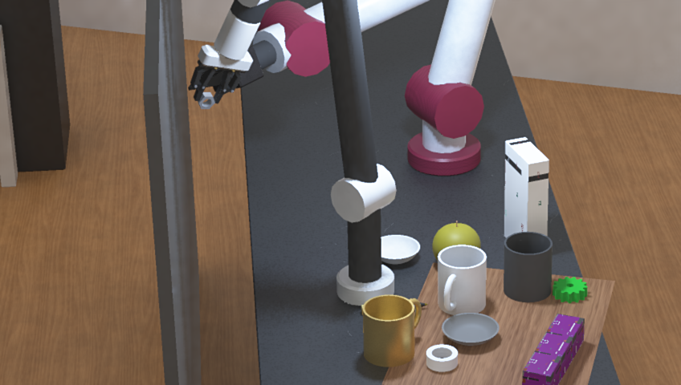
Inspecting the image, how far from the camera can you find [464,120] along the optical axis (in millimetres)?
3727

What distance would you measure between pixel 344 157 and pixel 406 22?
118.0cm

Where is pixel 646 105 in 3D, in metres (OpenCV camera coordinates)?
(0.834, -0.238, 5.651)

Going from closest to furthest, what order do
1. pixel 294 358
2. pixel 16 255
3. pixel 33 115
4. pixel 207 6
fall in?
pixel 294 358 < pixel 16 255 < pixel 33 115 < pixel 207 6

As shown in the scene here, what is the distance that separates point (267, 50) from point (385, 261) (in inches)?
17.02

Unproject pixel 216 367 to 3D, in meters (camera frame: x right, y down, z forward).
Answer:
(-0.271, 0.383, 4.517)

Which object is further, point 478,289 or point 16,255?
point 16,255

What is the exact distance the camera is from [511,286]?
3.352 meters

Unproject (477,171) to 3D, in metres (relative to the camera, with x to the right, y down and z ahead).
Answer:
(0.250, -0.039, 3.772)

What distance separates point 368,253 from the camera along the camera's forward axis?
3.327m

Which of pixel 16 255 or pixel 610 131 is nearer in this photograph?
pixel 16 255

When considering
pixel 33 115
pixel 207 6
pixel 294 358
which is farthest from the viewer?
pixel 207 6

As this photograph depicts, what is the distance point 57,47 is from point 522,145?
2.170m

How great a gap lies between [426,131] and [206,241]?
1371 mm

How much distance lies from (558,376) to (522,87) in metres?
2.720

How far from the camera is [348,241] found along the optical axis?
10.943 ft

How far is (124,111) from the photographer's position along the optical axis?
18.686ft

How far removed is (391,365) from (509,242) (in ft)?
1.066

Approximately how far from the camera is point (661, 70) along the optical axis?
5692 millimetres

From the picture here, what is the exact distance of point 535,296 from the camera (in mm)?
3347

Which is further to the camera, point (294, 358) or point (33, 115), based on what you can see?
point (33, 115)

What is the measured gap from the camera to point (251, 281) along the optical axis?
15.900 ft

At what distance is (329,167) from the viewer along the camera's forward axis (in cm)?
380.1
